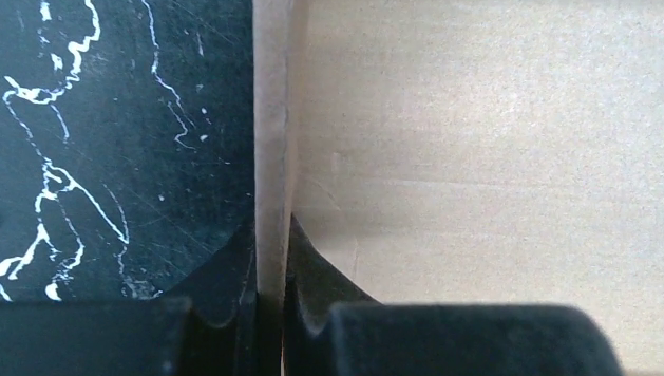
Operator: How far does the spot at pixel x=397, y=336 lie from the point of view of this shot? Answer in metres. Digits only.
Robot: 0.033
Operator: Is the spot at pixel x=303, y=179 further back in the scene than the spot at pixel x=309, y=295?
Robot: yep
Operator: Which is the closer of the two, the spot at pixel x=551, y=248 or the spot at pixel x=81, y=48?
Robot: spot at pixel x=81, y=48
